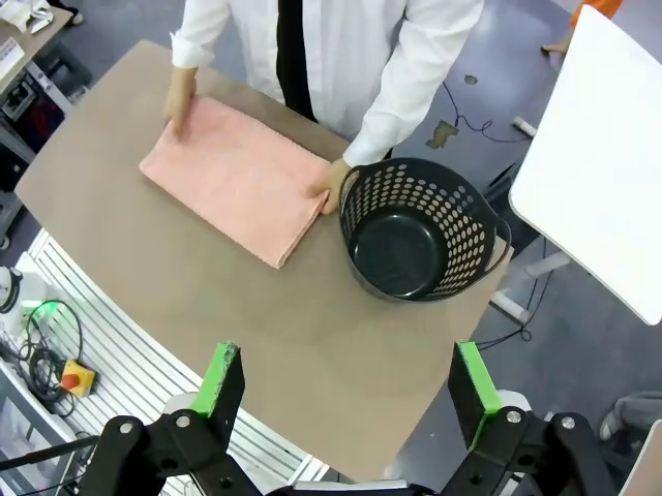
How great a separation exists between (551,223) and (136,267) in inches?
38.04

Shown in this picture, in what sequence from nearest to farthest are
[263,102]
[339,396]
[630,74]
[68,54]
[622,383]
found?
[339,396] → [263,102] → [630,74] → [622,383] → [68,54]

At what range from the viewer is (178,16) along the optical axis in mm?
2065

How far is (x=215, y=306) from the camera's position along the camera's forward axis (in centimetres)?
72.6

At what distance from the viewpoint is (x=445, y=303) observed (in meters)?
0.74

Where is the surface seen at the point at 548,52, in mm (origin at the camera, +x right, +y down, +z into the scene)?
(1564, -1465, 2113)

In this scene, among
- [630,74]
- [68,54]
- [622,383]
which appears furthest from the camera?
[68,54]

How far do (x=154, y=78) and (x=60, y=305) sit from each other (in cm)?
68.5

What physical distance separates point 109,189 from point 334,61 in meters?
0.60

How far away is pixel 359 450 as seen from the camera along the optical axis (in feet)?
2.17

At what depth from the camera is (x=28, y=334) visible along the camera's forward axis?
761 mm

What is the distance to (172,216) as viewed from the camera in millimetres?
771

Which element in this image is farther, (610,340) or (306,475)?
(610,340)

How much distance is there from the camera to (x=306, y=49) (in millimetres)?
641

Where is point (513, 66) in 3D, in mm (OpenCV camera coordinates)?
(1186, -1233, 2046)

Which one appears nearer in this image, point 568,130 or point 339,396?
point 339,396

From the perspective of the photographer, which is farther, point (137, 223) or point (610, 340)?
point (610, 340)

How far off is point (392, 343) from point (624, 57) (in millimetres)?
1415

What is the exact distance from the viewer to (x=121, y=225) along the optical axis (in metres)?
0.76

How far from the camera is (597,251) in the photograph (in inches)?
30.95

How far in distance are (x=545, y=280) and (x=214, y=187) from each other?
1.62 m

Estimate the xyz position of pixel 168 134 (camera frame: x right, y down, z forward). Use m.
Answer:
(-0.377, -0.274, 0.772)

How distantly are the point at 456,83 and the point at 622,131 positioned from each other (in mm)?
1260
